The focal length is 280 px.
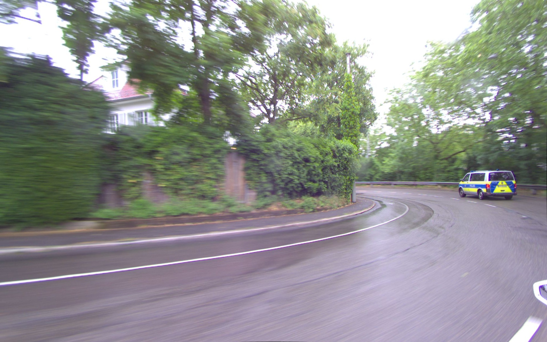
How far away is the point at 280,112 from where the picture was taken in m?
17.2

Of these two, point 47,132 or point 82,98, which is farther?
point 82,98

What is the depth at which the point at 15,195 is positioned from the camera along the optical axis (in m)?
6.46

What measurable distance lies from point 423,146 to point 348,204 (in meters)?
25.1

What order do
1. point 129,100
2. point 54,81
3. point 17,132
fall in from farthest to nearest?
point 129,100 > point 54,81 > point 17,132

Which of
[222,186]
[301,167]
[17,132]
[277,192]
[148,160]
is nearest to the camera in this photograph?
[17,132]

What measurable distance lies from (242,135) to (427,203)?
502 inches

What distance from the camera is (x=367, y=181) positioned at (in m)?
47.7

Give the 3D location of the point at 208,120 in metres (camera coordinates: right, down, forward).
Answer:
(-2.36, -1.78, 9.95)

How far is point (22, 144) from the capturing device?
6391 mm

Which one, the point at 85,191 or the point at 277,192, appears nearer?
the point at 85,191

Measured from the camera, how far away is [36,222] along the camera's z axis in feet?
22.2

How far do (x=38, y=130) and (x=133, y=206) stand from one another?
2853mm

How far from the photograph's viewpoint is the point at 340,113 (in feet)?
62.9

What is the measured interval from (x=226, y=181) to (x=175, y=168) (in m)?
2.11

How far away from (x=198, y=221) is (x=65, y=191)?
3.53 metres

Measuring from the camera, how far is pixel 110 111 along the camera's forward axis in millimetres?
8453

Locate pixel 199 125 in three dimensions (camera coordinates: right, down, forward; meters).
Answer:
(-2.73, -1.62, 10.01)

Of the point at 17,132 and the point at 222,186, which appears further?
the point at 222,186

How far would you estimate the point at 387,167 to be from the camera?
47.5 meters

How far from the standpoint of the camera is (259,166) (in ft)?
36.6

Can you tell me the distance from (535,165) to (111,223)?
102ft

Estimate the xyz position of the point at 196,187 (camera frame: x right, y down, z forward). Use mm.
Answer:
(-2648, 449, 9421)
